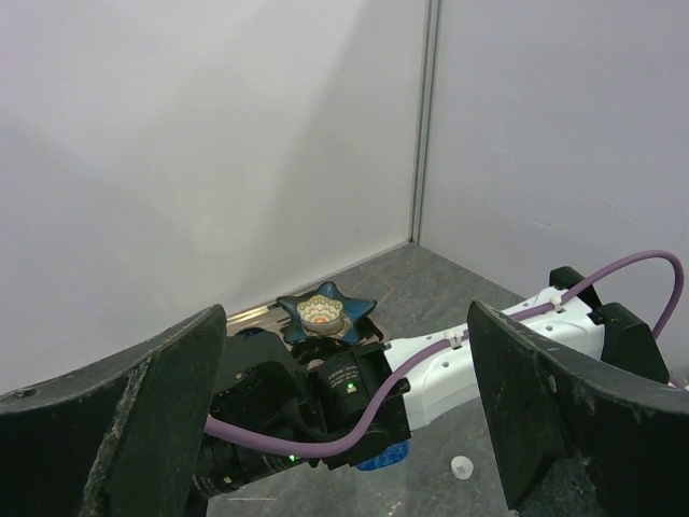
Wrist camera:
What's the depth of pixel (154, 213) in this frame?
[a] 49.8 cm
[b] 76.3 cm
b
Between pixel (154, 213) and pixel (96, 94), how far is it?
[a] 21.3 cm
[b] 9.7 cm
a
i need the depth for pixel (458, 136)
[a] 104.6 cm
[b] 25.9 cm
[c] 52.0 cm
a
Check if pixel (384, 387) is closer to camera than pixel (477, 225).
[a] Yes
[b] No
a
